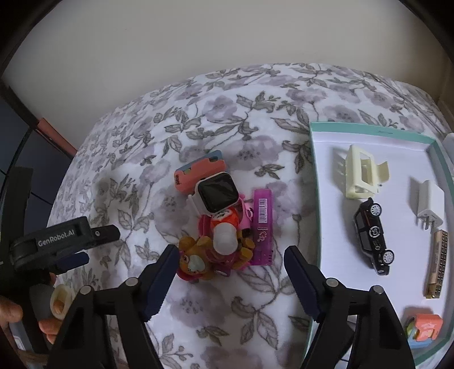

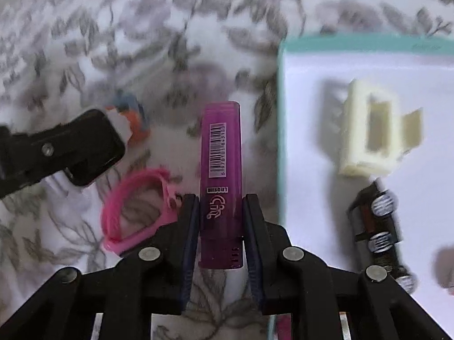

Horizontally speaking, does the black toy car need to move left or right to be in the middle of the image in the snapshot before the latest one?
left
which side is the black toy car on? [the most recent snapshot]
right
